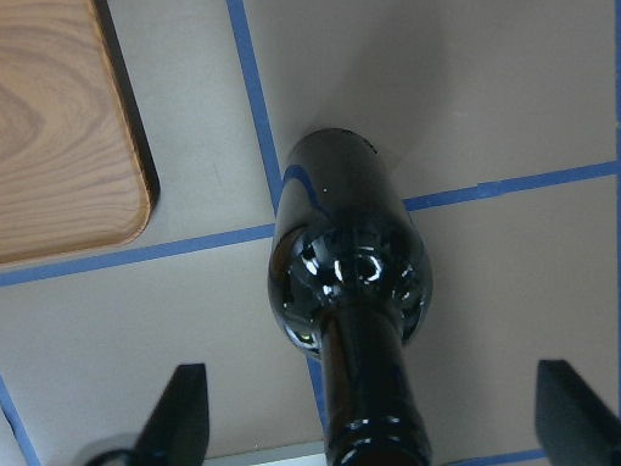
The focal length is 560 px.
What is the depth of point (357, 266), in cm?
21.8
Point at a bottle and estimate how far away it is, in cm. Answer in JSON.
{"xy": [350, 277], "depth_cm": 21.6}
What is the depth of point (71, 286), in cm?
40.6
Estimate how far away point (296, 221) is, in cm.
25.0
